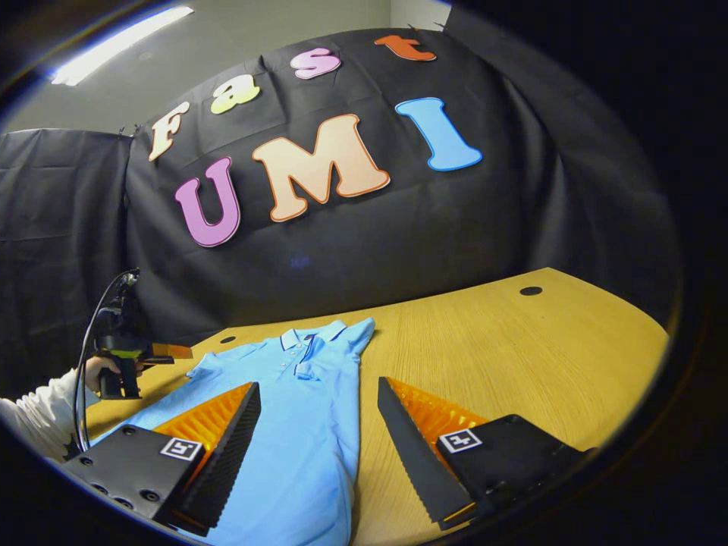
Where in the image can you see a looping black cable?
[85, 363]

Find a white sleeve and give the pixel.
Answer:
(36,413)

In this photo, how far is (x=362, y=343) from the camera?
1.456ft

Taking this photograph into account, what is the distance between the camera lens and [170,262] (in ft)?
2.399

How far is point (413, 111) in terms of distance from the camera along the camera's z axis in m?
0.558

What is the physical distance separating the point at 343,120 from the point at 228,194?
0.453 metres

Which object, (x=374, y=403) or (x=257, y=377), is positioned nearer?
(x=374, y=403)

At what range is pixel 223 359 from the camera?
493 mm

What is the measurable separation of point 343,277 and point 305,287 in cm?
12.4

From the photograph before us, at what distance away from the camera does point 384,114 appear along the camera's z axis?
58.1cm

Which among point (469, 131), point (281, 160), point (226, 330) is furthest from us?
point (226, 330)

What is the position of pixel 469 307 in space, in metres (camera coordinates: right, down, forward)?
(0.241, 0.084, 0.511)

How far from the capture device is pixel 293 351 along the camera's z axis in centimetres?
48.6

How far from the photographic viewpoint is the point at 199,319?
805 millimetres

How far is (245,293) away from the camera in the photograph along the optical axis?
0.750 m

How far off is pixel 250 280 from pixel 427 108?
33.22 inches

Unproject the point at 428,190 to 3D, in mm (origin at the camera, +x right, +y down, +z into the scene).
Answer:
(183, -249, 611)

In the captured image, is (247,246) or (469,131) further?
(247,246)

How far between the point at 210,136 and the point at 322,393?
978mm
